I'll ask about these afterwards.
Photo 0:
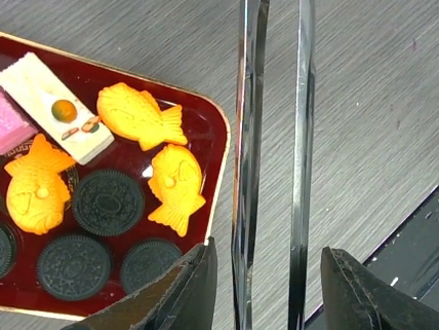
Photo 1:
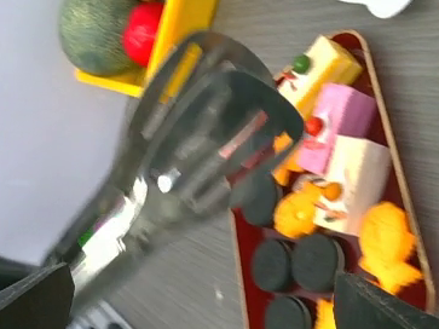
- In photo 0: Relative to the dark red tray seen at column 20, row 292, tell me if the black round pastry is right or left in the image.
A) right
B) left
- A) right
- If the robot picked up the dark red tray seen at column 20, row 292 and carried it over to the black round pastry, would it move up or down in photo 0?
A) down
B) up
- B) up
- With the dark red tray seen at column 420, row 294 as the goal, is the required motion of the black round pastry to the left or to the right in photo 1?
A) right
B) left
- A) right
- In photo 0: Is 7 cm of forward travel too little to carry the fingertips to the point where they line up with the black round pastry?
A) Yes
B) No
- A) Yes
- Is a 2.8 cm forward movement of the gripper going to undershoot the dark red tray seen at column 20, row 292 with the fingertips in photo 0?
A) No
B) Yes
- B) Yes
